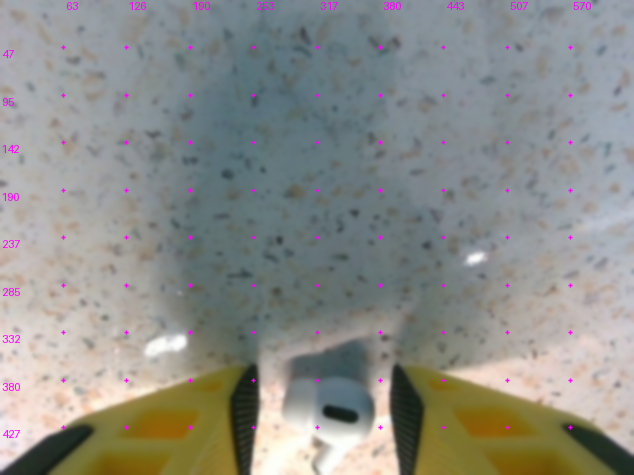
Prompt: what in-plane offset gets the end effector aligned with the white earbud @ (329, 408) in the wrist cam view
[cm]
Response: right by 0.1 centimeters / down by 0.0 centimeters

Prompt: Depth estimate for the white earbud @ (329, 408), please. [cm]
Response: approx. 8.8 centimeters

